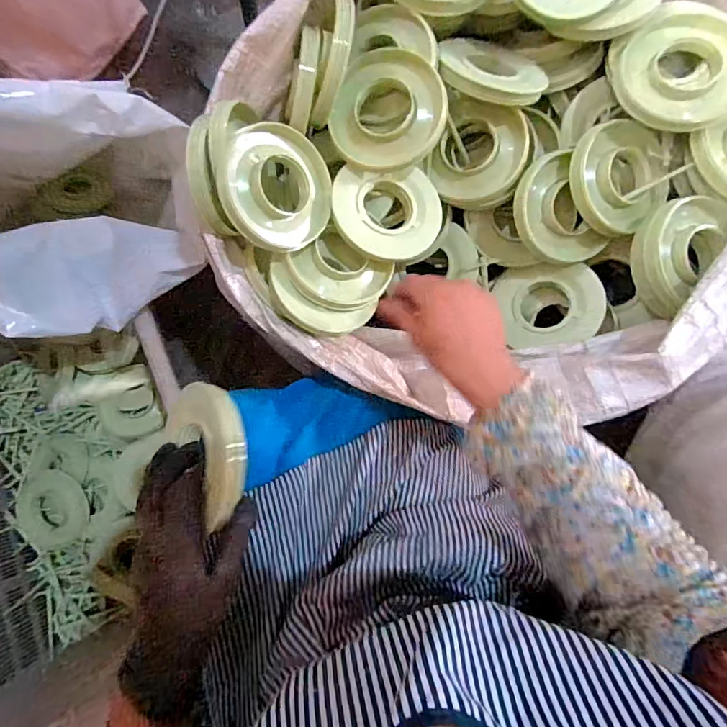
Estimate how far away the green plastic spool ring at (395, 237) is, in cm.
50.8
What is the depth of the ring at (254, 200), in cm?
46.8
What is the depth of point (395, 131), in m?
0.479
